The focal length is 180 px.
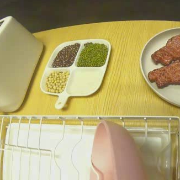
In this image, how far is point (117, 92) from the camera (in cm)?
37.1

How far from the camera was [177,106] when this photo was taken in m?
0.30

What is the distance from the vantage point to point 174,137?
27.5 centimetres

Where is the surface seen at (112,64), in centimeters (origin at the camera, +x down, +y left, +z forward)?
(-6.9, -5.1, 41.7)

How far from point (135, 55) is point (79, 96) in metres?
0.17

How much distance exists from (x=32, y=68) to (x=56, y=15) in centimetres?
20.2

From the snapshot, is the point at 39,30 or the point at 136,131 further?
the point at 39,30

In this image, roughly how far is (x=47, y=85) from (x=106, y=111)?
0.19 m

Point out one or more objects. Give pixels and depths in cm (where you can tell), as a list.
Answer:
- pink plate (121,178)
- dish rack (41,167): 34.7 cm

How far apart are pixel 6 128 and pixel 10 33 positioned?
280 mm

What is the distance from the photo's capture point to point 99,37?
0.48m

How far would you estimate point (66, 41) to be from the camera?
534 mm

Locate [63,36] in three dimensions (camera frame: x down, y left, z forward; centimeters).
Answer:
(-19.6, 9.0, 55.1)

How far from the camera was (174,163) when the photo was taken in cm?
25.4

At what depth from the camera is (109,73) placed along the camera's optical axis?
40.6 centimetres

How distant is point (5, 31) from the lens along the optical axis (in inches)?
15.36

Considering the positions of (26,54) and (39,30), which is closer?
(26,54)

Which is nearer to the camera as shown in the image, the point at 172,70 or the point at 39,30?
the point at 172,70
